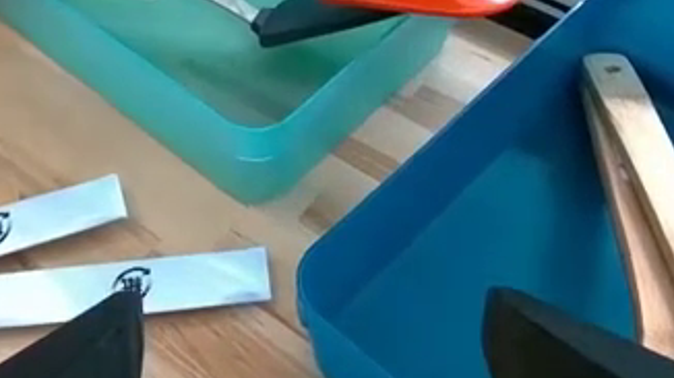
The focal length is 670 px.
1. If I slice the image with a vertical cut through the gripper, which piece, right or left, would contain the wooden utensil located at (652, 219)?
right
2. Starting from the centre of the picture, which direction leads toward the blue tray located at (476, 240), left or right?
right
